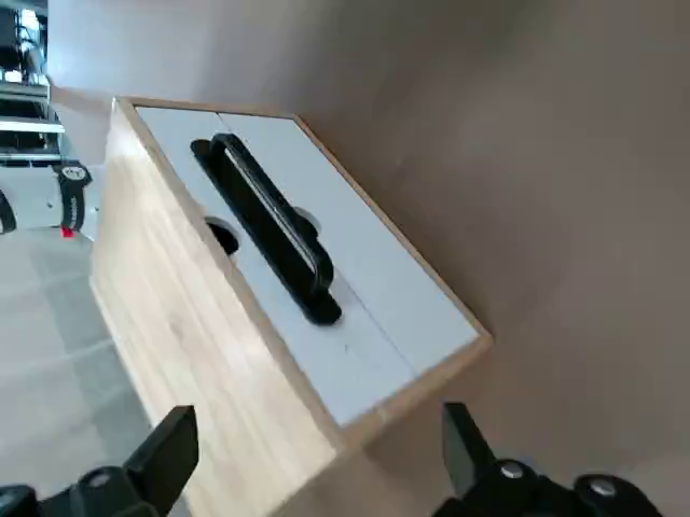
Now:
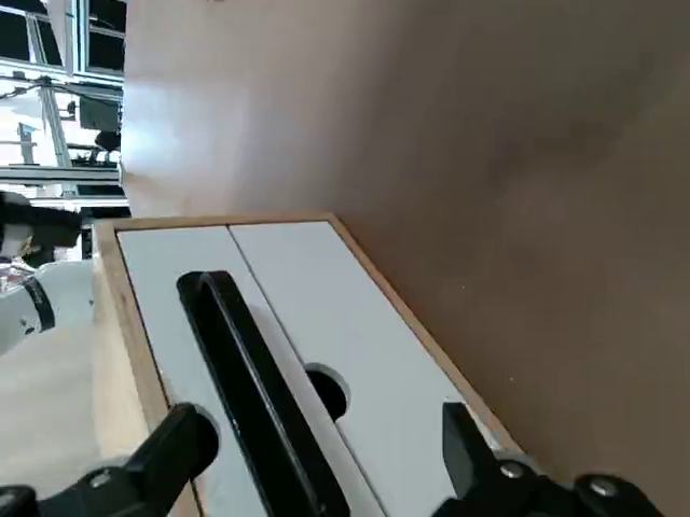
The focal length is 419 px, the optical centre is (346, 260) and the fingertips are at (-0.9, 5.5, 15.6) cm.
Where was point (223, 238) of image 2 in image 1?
[215, 121]
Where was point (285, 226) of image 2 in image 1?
[261, 119]
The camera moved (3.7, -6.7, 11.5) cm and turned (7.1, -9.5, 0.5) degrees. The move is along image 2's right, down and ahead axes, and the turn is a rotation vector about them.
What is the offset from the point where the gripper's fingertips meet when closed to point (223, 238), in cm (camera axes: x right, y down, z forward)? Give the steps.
Same point in image 1: (215, 121)
Lens distortion: small
Corrected for the turn = (215, 121) rotated by (-7.1, 9.5, -0.5) degrees = (290, 181)
Parallax in x = 290 - 223 = 67 px
Pixels from centre = 290 - 346 = -56 px
Depth = (focal length * move right - pixels from centre * move ahead) / parallax = (419 * 3.7 - (-56) * 11.5) / 67 = (1550.3 - (-644)) / 67 = 2194.3 / 67 = 32.8 cm
Right of the camera = (x - centre x) * depth / focal length = (223 - 346) * 32.8 / 419 = -9.6 cm
Down from the camera = (y - centre y) * depth / focal length = (238 - 260) * 32.8 / 419 = -1.7 cm
From the fingertips = (right, down, depth) - fingertips = (-9.6, -1.7, 32.8) - (-0.9, 5.5, 15.6) = (-8.7, -7.2, 17.2) cm
Between the fingers? no
